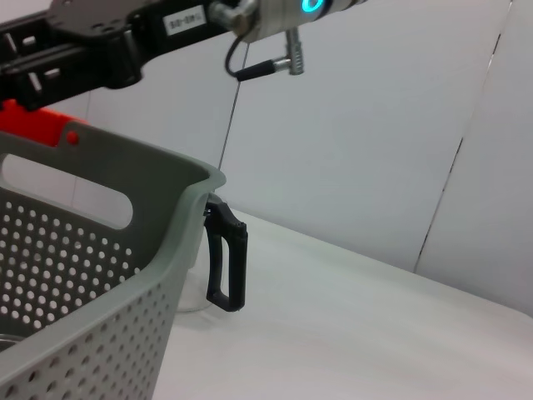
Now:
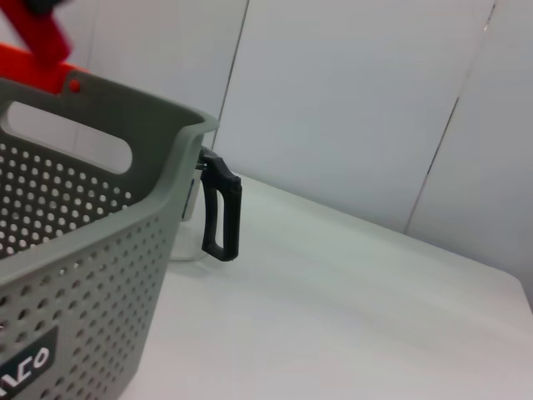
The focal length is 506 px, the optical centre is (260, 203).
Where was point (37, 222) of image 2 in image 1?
[32, 281]
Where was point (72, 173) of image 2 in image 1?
[69, 229]
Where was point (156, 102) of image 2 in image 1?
[158, 154]
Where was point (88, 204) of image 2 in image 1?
[86, 261]
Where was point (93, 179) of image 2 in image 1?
[92, 235]
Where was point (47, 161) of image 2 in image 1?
[44, 216]
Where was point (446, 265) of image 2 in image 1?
[460, 306]
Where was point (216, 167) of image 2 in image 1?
[221, 213]
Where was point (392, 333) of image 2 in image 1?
[410, 387]
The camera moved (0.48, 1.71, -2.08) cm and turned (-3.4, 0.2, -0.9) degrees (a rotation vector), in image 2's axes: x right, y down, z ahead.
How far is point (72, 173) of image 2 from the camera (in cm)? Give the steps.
In image 1: (69, 229)
Lens distortion: small
With the camera's turn undone = (69, 229) rotated by (3.4, -0.2, 0.9) degrees = (67, 196)
Parallax in y = 196 − 173 = 23 px
Pixels from centre = 196 − 203 = -7 px
Depth = (focal length × move down − pixels from centre × move ahead) / parallax = (506 × 1.71 − (-7) × (-2.08)) / 23 = (865.26 − 14.56) / 23 = 850.7 / 23 = 37.0 cm
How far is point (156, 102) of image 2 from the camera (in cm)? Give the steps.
In image 1: (158, 154)
Lens distortion: small
With the camera's turn undone = (158, 154) rotated by (3.4, -0.2, 0.9) degrees = (156, 122)
Parallax in y = 122 − 102 = 20 px
Pixels from centre = 122 − 203 = -81 px
Depth = (focal length × move down − pixels from centre × move ahead) / parallax = (506 × 1.71 − (-81) × (-2.08)) / 20 = (865.26 − 168.48) / 20 = 696.78 / 20 = 34.8 cm
